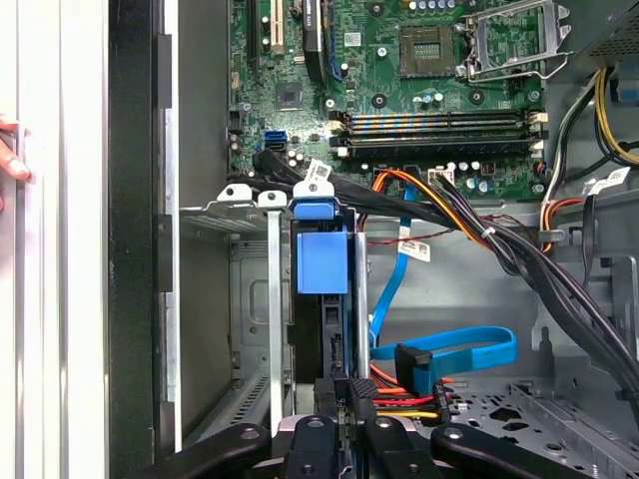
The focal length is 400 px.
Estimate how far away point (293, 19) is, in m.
0.317
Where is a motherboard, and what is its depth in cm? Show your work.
Pixel: (362, 87)
Endpoints: (231, 96), (543, 100)
Span in pixels = √((543 − 231)² + (100 − 96)²) = 312 px
Actual span ≈ 24.6 cm
Depth = focal length × actual span / span in pixels = 400 × 24.6 / 312 = 31.5 cm
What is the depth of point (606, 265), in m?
0.294
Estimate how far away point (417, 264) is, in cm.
32.5
